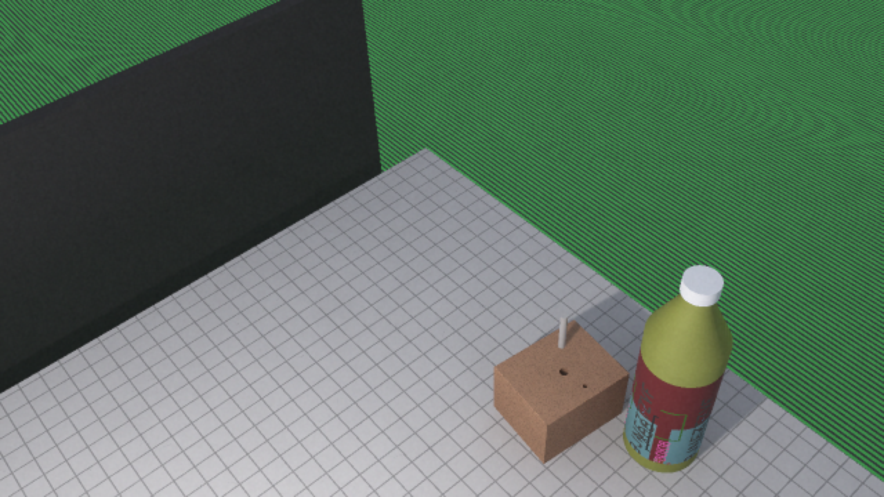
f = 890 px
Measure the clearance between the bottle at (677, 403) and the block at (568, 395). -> 9 millimeters
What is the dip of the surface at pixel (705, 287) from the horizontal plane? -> 2 deg
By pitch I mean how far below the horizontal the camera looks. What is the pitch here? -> 46 deg
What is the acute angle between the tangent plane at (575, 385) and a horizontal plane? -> 1 deg
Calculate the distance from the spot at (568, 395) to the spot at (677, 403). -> 102 millimeters
